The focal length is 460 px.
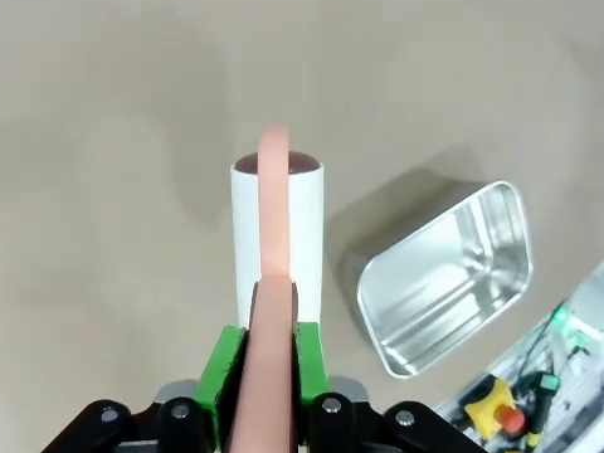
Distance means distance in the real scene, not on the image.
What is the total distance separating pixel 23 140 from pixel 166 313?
0.179m

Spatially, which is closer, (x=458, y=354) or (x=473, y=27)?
(x=473, y=27)

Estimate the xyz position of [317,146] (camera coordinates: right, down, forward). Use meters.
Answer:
(0.013, -0.066, 0.374)

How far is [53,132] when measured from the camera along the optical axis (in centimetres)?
29.8

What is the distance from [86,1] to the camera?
0.938 ft

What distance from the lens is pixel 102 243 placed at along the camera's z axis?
32.7 cm

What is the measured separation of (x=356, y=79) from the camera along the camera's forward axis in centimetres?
37.5

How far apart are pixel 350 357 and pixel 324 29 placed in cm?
30.0

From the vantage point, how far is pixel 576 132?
0.493 metres

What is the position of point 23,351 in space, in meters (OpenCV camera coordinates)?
(-0.227, 0.104, 0.317)

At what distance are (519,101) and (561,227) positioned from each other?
0.567ft

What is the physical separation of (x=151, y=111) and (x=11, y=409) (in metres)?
0.285

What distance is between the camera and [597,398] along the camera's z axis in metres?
0.924

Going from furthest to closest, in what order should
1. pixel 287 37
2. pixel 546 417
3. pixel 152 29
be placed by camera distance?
pixel 546 417
pixel 287 37
pixel 152 29

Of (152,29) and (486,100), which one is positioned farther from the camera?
(486,100)

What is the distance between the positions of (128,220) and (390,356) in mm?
263

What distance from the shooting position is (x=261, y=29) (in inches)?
13.32

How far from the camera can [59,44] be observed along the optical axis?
286 millimetres

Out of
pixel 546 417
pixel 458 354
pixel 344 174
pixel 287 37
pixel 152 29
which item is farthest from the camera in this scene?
pixel 546 417

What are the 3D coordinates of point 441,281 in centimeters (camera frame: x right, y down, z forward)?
(14.2, 5.5, 44.9)

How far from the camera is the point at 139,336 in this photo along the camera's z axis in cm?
35.1

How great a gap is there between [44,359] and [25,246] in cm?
9.8
